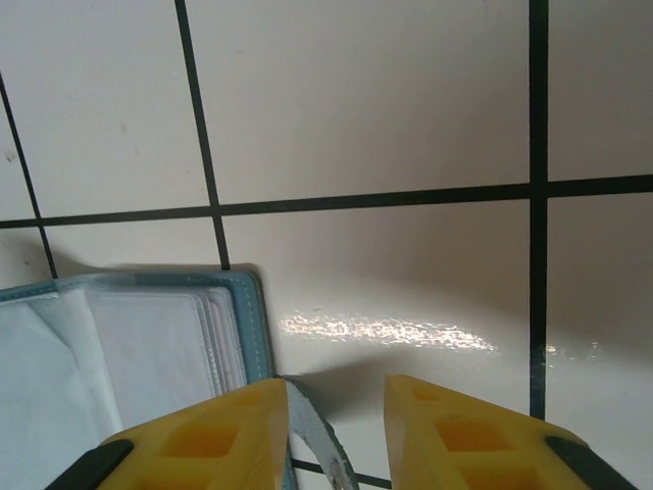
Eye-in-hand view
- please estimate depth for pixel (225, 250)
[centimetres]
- roughly 14.3 centimetres
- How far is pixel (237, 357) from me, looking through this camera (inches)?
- roughly 5.7 inches
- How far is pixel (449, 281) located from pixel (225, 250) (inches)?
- roughly 3.0 inches
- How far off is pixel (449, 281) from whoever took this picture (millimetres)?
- roughly 114 millimetres
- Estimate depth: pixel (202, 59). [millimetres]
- roughly 127 millimetres
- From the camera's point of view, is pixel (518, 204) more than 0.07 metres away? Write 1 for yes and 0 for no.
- 1
